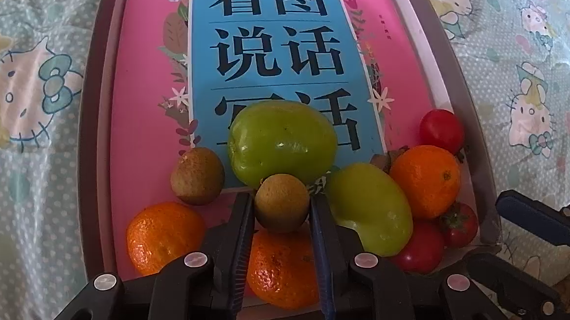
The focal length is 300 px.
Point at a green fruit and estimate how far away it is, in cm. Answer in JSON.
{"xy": [272, 137], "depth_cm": 12.6}
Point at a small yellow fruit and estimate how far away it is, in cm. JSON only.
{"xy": [281, 197], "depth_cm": 11.3}
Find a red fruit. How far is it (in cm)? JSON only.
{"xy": [441, 128], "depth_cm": 16.9}
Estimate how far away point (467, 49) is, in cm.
23.9
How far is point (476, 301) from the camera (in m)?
0.06
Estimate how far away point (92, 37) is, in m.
0.14
